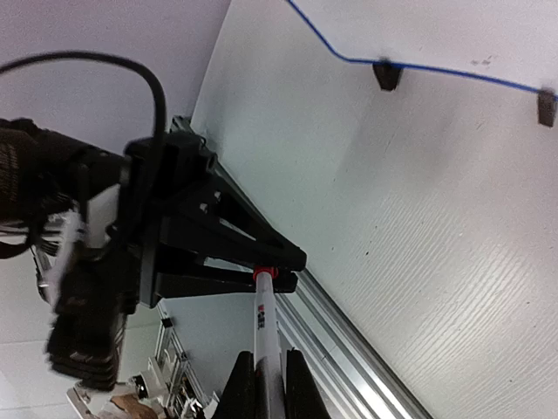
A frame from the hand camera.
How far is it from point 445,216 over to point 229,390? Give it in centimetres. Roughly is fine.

Approx. 24 centimetres

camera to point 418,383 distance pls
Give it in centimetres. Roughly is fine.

Approx. 25 centimetres

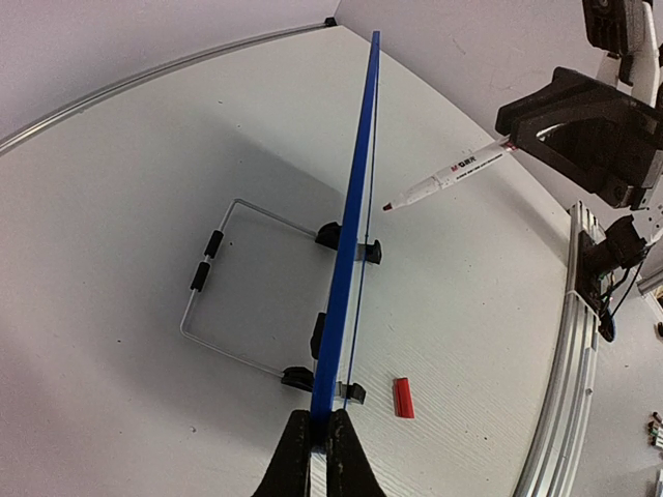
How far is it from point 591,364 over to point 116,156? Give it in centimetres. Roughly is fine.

Approx. 73 centimetres

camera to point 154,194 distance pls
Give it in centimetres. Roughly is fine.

Approx. 34 centimetres

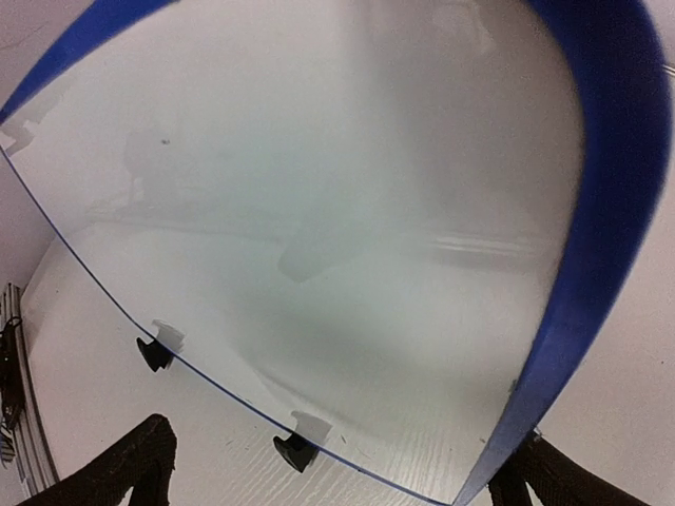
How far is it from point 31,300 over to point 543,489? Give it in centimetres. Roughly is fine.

Approx. 73 centimetres

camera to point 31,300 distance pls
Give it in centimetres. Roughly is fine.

Approx. 49 centimetres

